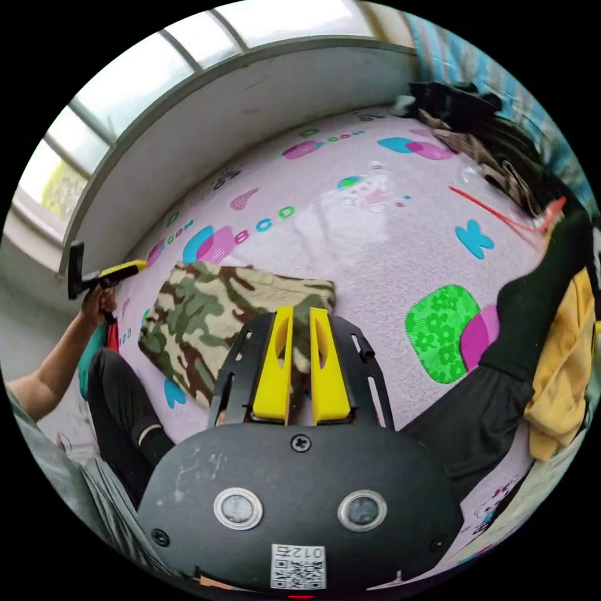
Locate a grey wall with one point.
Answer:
(250, 119)

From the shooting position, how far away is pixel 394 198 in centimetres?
31.5

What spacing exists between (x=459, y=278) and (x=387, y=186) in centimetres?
26.7

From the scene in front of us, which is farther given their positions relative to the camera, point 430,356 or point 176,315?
point 176,315

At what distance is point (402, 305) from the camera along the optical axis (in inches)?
9.89

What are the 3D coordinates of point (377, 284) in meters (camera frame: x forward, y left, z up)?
(0.274, -0.125, 0.037)

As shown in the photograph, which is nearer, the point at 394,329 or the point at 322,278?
the point at 394,329

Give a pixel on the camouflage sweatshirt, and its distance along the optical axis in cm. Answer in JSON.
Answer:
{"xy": [207, 319], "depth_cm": 31.9}

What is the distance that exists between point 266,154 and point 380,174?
1.689 ft

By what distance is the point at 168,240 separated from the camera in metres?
0.585

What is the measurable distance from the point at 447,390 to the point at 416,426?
0.249 ft

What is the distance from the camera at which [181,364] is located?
31.2cm

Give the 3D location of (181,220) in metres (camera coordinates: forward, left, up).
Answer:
(0.599, 0.521, 0.372)

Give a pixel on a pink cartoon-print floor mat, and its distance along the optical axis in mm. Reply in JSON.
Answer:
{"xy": [375, 250], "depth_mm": 292}

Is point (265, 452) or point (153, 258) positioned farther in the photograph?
point (153, 258)

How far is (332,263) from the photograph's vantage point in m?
0.312

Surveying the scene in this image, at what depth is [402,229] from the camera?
28.8cm

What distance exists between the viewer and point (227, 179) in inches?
23.04

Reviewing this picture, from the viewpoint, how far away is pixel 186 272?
0.387 metres

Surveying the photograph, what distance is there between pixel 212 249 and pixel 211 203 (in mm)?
268
